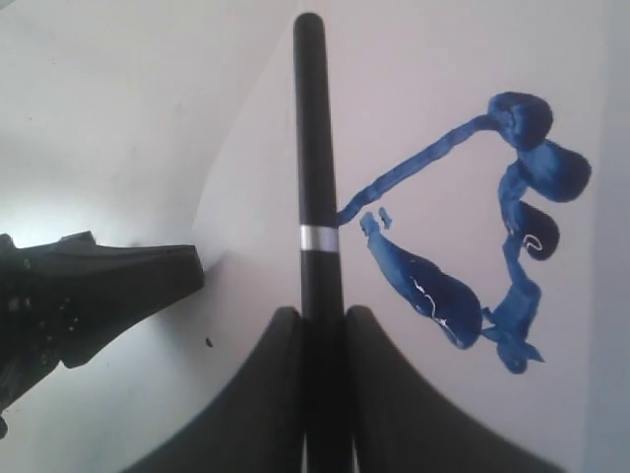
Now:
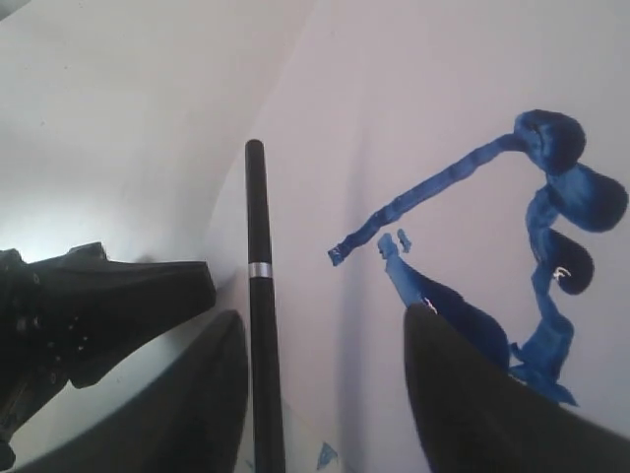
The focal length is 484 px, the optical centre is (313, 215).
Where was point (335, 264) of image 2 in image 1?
hidden
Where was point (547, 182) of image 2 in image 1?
[518, 158]
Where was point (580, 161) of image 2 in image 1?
[548, 137]
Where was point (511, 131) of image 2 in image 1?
[485, 112]
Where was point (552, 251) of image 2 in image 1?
[522, 221]
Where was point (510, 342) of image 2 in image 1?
[482, 307]
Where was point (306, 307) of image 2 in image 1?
[292, 285]
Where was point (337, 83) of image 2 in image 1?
hidden
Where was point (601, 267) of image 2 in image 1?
[566, 233]
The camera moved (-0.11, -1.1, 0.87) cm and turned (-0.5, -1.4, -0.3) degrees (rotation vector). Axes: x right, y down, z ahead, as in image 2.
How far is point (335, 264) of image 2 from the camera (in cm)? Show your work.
Match in image 1: hidden, so can't triangulate
Estimated depth ≈ 21.7 cm
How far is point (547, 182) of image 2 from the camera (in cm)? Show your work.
Match in image 1: (518, 158)
Lens distortion: small
Corrected for the turn = (518, 158) rotated by (0.5, 1.4, 0.3) degrees = (533, 154)
Parallax in y = 154 - 182 = -28 px
Pixels from centre = 154 - 215 = -61 px
Depth = (focal length × move down - pixels from centre × move ahead) / parallax = (484 × (-1.1) - (-61) × 0.87) / (-28) = (-532.4 - (-53.07)) / (-28) = -479.33 / (-28) = 17.1 cm
